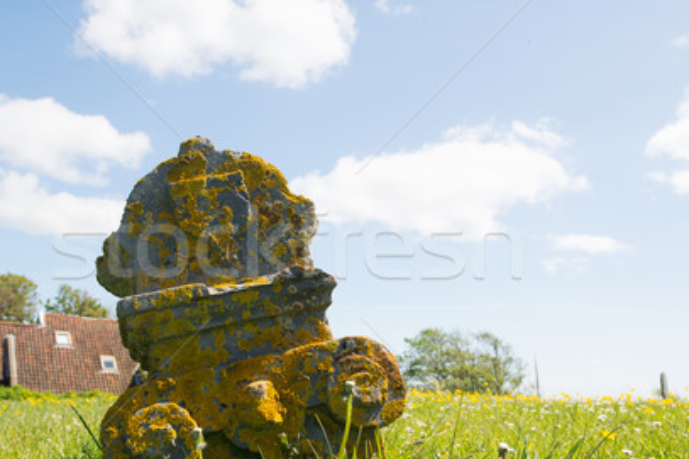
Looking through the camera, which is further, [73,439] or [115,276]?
[73,439]

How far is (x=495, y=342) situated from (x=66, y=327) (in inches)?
1120

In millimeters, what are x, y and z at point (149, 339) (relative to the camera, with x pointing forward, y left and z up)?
(3559, 1156, -655)

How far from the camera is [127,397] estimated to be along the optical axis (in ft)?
11.7

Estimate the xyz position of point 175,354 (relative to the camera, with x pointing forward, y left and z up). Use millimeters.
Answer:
(3581, 1009, -747)

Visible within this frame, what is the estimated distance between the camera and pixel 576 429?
5.89 meters

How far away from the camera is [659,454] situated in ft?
15.7

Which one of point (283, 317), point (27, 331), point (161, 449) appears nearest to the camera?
point (161, 449)

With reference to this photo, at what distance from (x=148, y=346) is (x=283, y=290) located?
2.88 feet

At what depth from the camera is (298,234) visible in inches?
168

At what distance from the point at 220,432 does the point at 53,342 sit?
111 feet

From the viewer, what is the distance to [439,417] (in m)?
6.85

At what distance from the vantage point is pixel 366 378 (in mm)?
3385

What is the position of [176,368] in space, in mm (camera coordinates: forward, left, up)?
(3559, 993, -823)

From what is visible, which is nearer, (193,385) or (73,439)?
(193,385)

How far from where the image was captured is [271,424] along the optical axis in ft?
10.8

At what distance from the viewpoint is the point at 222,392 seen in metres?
3.47

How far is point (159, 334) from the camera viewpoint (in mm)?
3552

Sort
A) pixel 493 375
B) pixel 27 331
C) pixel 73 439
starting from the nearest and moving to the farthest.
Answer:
pixel 73 439 → pixel 27 331 → pixel 493 375

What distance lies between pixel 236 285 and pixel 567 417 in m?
4.63

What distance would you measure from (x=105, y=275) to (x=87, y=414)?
5766 millimetres

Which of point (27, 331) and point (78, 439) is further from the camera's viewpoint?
point (27, 331)

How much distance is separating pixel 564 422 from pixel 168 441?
180 inches
